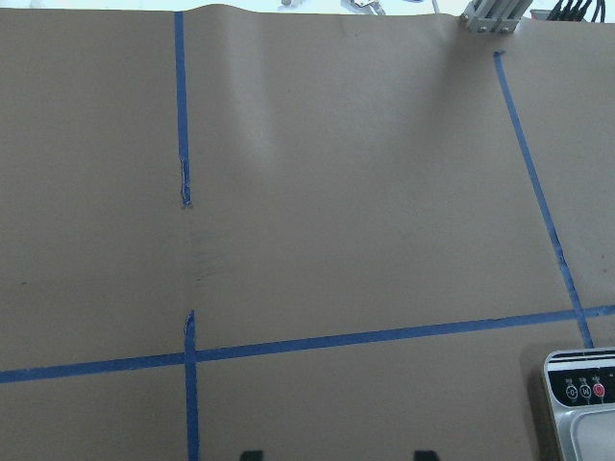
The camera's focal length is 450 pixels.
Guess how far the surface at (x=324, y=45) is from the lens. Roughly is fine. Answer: 54 centimetres
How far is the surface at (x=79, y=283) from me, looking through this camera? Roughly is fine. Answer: 41 centimetres
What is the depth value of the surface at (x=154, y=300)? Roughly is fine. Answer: 41 centimetres
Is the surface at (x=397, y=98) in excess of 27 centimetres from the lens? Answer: yes
